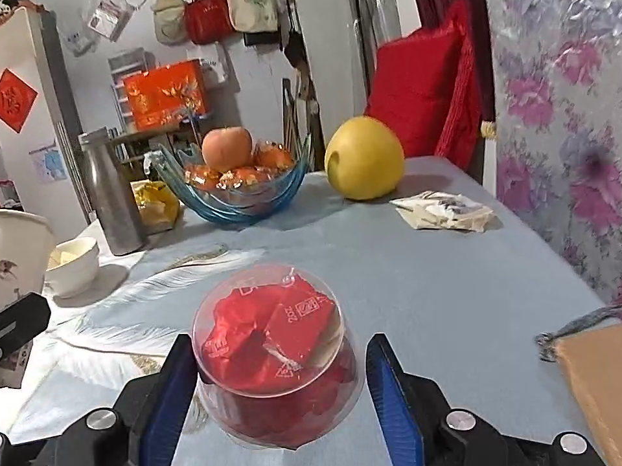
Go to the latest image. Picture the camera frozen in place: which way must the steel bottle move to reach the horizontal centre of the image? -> Right.
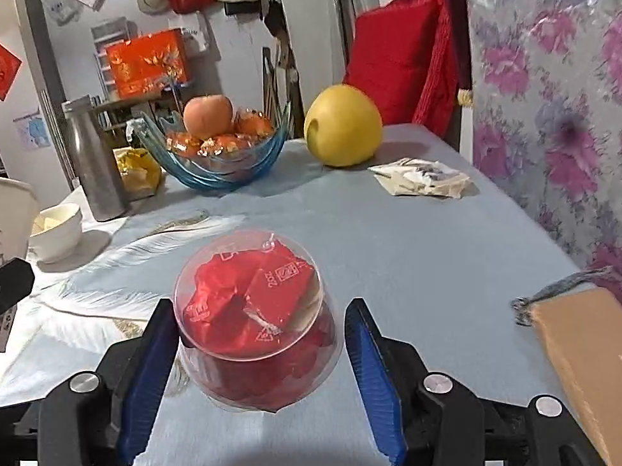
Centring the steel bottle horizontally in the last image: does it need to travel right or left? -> Right.
